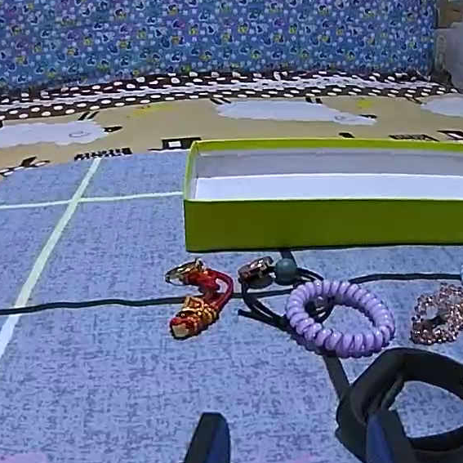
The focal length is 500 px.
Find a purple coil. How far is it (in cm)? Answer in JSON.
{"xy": [350, 345], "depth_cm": 21.9}
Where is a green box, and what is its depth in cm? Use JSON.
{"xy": [423, 209], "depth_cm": 31.3}
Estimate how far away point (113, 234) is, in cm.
32.7
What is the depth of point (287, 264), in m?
0.277
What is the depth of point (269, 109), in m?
1.063
